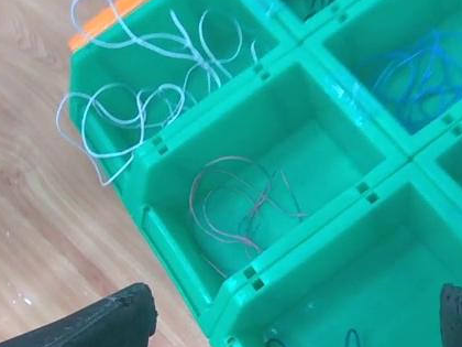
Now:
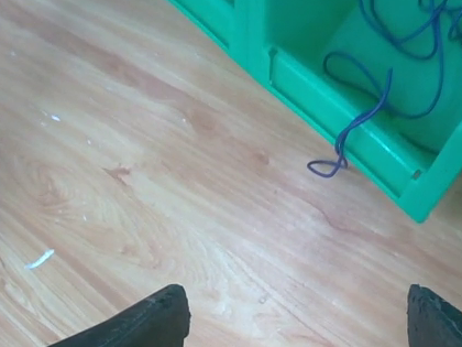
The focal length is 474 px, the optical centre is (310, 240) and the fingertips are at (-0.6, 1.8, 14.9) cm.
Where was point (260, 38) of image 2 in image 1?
[224, 331]
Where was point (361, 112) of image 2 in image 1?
out of view
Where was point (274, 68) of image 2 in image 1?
out of view
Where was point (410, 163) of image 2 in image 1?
out of view
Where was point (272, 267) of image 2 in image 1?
out of view
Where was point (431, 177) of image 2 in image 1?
out of view
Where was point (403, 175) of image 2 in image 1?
out of view
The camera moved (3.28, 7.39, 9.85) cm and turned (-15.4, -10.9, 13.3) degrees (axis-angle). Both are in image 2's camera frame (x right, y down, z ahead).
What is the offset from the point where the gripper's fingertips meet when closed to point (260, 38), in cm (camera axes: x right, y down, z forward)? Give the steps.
In image 1: (224, 331)
Lens distortion: small
With the camera's turn undone = (224, 331) rotated by (15.4, 10.9, -13.3) degrees = (323, 209)
Shift in y = 209 - 38 = 171 px
Pixels from centre = 209 - 240 = -31 px
Depth = (focal length * move down - pixels from centre * move ahead) / shift = (474 * 7.39 - (-31) * 9.85) / 171 = (3502.86 - (-305.35)) / 171 = 3808.21 / 171 = 22.3 cm
Right of the camera: about -2.4 cm
Down from the camera: about -9.6 cm
Offset = (right, down, depth) - fingertips = (-2.4, -9.6, 22.3) - (-0.6, 1.8, 14.9) = (-1.8, -11.4, 7.4) cm
If I closed now, would that point be between the fingertips? no
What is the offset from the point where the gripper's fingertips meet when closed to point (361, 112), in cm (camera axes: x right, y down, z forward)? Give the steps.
In image 1: out of view, so can't triangulate
Depth: about 21.4 cm
Right of the camera = (x - centre x) * depth / focal length = (361 - 310) * 21.4 / 474 = 2.3 cm
Down from the camera = (y - centre y) * depth / focal length = (112 - 240) * 21.4 / 474 = -5.8 cm
Offset = (right, down, depth) - fingertips = (2.3, -5.8, 21.4) - (-0.6, 1.8, 14.9) = (2.9, -7.6, 6.5) cm
If I closed now, would that point be between the fingertips? no
